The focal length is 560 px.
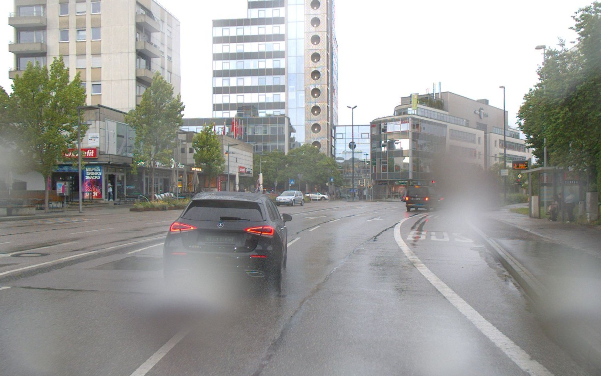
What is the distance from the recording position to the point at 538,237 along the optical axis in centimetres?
1900

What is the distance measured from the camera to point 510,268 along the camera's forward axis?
37.1ft

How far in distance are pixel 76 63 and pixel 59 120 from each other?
3538cm

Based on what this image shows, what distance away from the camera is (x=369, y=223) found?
27146 mm

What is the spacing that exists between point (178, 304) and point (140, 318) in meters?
0.54

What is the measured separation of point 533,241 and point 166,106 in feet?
126

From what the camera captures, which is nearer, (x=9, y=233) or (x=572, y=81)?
(x=9, y=233)

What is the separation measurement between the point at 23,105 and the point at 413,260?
27.6 metres

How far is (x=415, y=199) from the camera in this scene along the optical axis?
144ft

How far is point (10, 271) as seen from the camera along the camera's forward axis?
9.67 meters

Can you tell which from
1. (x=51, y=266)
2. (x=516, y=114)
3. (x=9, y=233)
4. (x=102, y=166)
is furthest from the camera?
(x=102, y=166)

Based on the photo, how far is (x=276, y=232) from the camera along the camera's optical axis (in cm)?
771

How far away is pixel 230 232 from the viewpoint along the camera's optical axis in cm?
750

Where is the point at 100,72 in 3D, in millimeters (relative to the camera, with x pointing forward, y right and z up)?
(64849, -23186, 12723)

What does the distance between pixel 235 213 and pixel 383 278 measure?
353cm

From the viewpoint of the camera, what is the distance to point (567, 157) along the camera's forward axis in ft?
63.9

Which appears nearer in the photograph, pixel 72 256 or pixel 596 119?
pixel 72 256

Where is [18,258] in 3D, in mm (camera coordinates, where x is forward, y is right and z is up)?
(11583, -5811, -1384)

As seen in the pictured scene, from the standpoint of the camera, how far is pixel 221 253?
7.47m

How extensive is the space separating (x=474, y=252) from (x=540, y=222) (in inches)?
544

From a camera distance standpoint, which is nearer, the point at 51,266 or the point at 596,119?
the point at 51,266

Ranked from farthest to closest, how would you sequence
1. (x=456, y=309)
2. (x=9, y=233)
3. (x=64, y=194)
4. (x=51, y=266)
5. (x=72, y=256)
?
(x=64, y=194) → (x=9, y=233) → (x=72, y=256) → (x=51, y=266) → (x=456, y=309)

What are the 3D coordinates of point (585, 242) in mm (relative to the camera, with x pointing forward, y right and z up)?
(16941, 8747, -1607)
